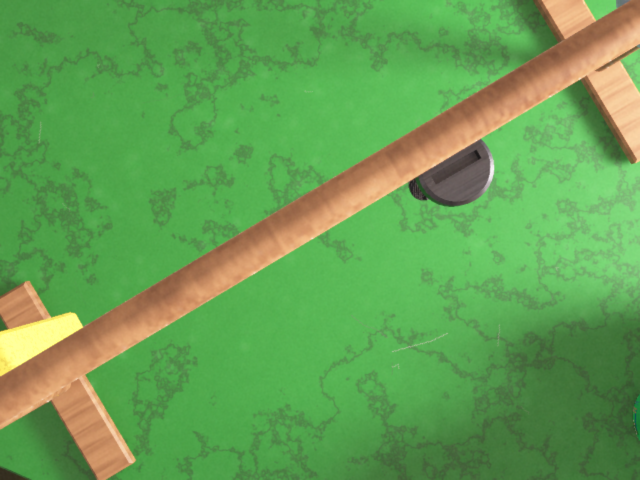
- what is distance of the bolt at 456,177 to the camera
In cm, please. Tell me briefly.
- Looking through the camera, the bolt at 456,177 is about 31.3 cm away.
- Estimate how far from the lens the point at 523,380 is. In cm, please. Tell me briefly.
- The distance from the camera to the point at 523,380 is 61.2 cm.
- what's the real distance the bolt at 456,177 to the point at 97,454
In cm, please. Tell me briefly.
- The distance of the bolt at 456,177 from the point at 97,454 is about 40.8 cm.
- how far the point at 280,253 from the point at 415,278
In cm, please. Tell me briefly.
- distance from the point at 280,253 to the point at 415,278 is roughly 35.0 cm
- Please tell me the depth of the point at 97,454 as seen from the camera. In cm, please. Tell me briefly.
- From the lens, the point at 97,454 is about 59.9 cm away.
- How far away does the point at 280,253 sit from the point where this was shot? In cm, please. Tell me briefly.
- The point at 280,253 has a depth from the camera of 27.4 cm.
